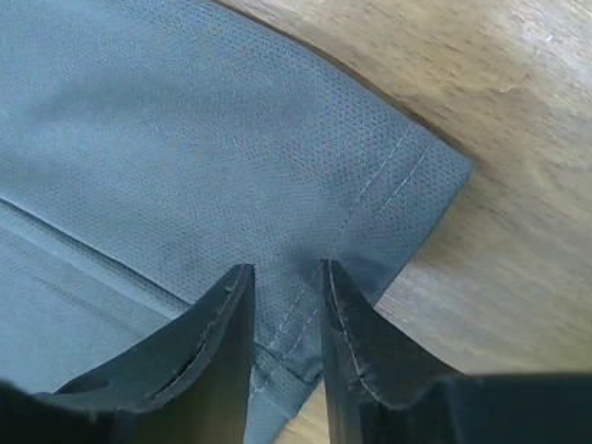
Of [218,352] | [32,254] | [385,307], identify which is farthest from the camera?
[32,254]

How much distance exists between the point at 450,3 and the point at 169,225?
102 mm

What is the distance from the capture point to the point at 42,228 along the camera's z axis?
187mm

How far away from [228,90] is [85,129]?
0.155 ft

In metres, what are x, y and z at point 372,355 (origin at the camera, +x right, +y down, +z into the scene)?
(0.011, 0.020, 0.086)

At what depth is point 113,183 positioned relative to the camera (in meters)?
0.175

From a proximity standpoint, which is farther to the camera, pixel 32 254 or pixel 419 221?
pixel 32 254

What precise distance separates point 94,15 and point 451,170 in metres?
0.107

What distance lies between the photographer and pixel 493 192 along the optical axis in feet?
0.497

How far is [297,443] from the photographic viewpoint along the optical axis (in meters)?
0.199

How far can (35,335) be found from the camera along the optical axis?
0.206 m

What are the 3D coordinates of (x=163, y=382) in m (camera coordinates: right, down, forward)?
(-0.017, 0.021, 0.076)

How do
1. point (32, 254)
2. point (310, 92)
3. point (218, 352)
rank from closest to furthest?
point (218, 352), point (310, 92), point (32, 254)

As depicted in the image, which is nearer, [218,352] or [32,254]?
[218,352]

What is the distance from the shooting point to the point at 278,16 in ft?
0.481

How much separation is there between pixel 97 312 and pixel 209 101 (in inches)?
3.39

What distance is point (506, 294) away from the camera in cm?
16.1

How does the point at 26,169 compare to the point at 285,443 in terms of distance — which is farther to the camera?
the point at 285,443

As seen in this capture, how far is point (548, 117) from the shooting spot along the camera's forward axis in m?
0.141

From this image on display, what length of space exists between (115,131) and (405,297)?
0.324 ft

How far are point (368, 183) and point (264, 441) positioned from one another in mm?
102

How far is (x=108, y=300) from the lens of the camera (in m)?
0.193

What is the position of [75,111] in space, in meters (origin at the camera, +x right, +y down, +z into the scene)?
(-0.065, -0.033, 0.169)
